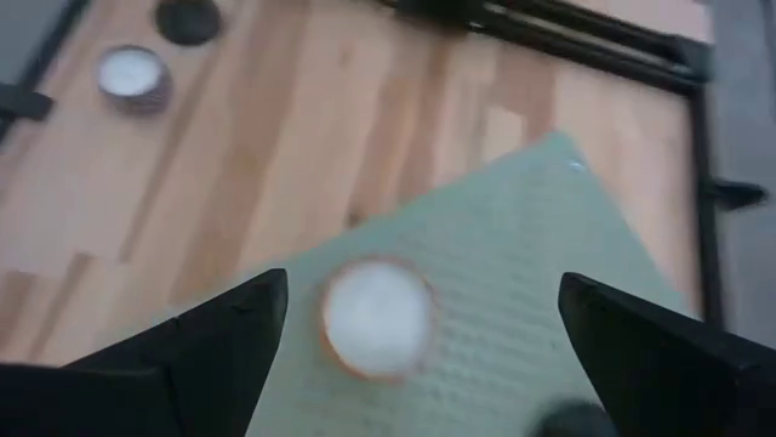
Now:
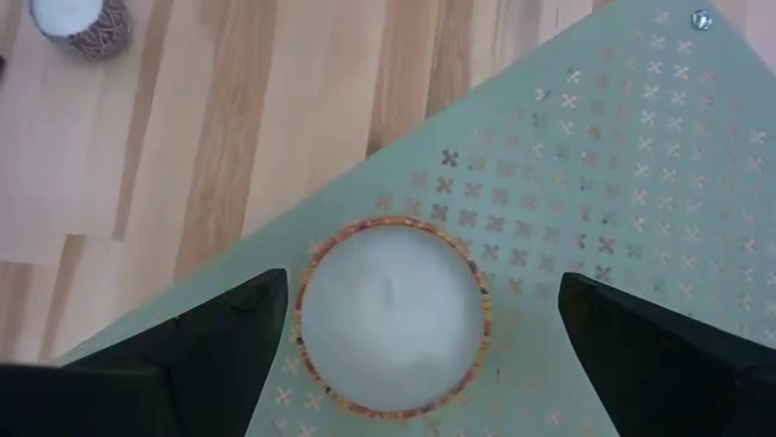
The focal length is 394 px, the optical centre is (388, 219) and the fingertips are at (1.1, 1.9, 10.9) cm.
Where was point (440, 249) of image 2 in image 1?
[411, 285]
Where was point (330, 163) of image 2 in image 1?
[315, 223]
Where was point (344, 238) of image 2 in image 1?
[350, 271]
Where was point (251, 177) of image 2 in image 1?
[250, 226]
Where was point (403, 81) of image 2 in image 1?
[379, 168]
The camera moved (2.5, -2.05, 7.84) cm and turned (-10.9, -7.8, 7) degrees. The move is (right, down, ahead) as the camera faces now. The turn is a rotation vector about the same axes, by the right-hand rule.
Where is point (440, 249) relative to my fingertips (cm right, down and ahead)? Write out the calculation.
In image 1: (411, 285)
Lens distortion: small
With the camera's turn undone = (411, 285) rotated by (10.9, 7.8, -7) degrees = (468, 203)
Parallax in y = 203 - 249 = -46 px
Pixels from centre = 203 - 219 = -16 px
Depth = (focal length · move down - pixels from centre · move ahead) / parallax = (394 · (-2.05) - (-16) · 7.84) / (-46) = (-807.7 - (-125.44)) / (-46) = -682.26 / (-46) = 14.8 cm
Right of the camera = (x - centre x) · depth / focal length = (440 - 388) · 14.8 / 394 = 2.0 cm
Down from the camera = (y - centre y) · depth / focal length = (249 - 219) · 14.8 / 394 = 1.1 cm
Offset = (right, down, depth) - fingertips = (2.0, 1.1, 14.8) - (1.1, 1.9, 10.9) = (0.9, -0.8, 3.9) cm
Between the fingers? no
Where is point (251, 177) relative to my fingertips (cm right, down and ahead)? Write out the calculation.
In image 1: (250, 226)
Lens distortion: small
With the camera's turn undone = (250, 226) rotated by (10.9, 7.8, -7) degrees = (304, 165)
Parallax in x = 304 - 251 = 53 px
Pixels from centre = 304 - 388 = -84 px
Depth = (focal length · move right - pixels from centre · move ahead) / parallax = (394 · 2.5 - (-84) · 7.84) / 53 = (985 - (-658.56)) / 53 = 1643.56 / 53 = 31.0 cm
Right of the camera = (x - centre x) · depth / focal length = (251 - 388) · 31.0 / 394 = -10.8 cm
Down from the camera = (y - centre y) · depth / focal length = (177 - 219) · 31.0 / 394 = -3.3 cm
Offset = (right, down, depth) - fingertips = (-10.8, -3.3, 31.0) - (1.1, 1.9, 10.9) = (-11.9, -5.2, 20.1) cm
Between the fingers? no
